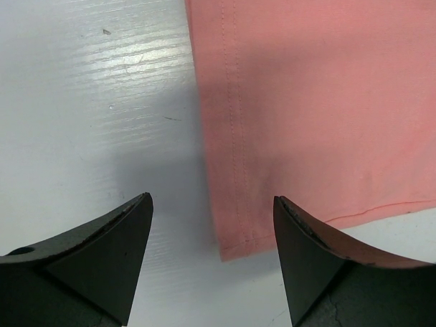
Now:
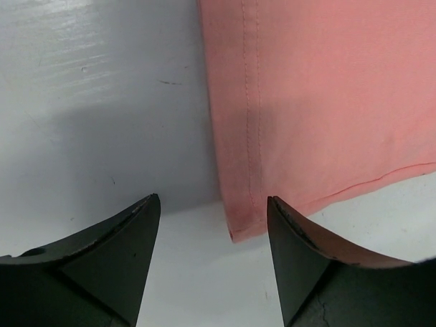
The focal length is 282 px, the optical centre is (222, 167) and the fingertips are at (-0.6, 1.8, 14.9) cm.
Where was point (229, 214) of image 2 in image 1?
[218, 233]
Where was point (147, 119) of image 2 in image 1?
[153, 146]
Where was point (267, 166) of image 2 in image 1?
[252, 192]
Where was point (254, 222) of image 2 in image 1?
[241, 242]
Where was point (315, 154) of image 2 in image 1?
[297, 185]
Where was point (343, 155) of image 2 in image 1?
[324, 188]
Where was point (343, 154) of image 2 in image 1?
[324, 187]
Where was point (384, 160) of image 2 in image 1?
[365, 195]
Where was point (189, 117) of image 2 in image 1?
[186, 146]
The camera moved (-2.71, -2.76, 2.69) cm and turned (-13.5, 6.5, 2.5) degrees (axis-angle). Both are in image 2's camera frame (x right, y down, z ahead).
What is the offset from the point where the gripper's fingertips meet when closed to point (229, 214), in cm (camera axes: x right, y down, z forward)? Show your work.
Same point in image 1: (218, 233)
Lens distortion: small
Corrected for the turn = (218, 233) rotated by (13.5, -6.5, -2.5) degrees = (188, 166)
Parallax in y = 166 - 214 = -48 px
Pixels from centre = 166 - 167 = -1 px
Depth = (focal length * move down - pixels from centre * move ahead) / parallax = (282 * (-2.76) - (-1) * 2.69) / (-48) = (-778.32 - (-2.69)) / (-48) = -775.63 / (-48) = 16.2 cm
Right of the camera = (x - centre x) * depth / focal length = (229 - 222) * 16.2 / 282 = 0.4 cm
Down from the camera = (y - centre y) * depth / focal length = (214 - 167) * 16.2 / 282 = 2.7 cm
From the fingertips = (right, down, depth) - fingertips = (0.4, 2.7, 16.2) - (-0.6, 1.8, 14.9) = (1.0, 0.9, 1.3) cm
Between the fingers? maybe
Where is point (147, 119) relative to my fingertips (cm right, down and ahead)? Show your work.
Same point in image 1: (153, 146)
Lens distortion: small
Corrected for the turn = (153, 146) rotated by (13.5, -6.5, -2.5) degrees = (111, 79)
Parallax in y = 79 - 119 = -40 px
Pixels from centre = 79 - 167 = -88 px
Depth = (focal length * move down - pixels from centre * move ahead) / parallax = (282 * (-2.76) - (-88) * 2.69) / (-40) = (-778.32 - (-236.72)) / (-40) = -541.6 / (-40) = 13.5 cm
Right of the camera = (x - centre x) * depth / focal length = (147 - 222) * 13.5 / 282 = -3.6 cm
Down from the camera = (y - centre y) * depth / focal length = (119 - 167) * 13.5 / 282 = -2.3 cm
From the fingertips = (right, down, depth) - fingertips = (-3.6, -2.3, 13.5) - (-0.6, 1.8, 14.9) = (-3.0, -4.1, -1.4) cm
Between the fingers? no
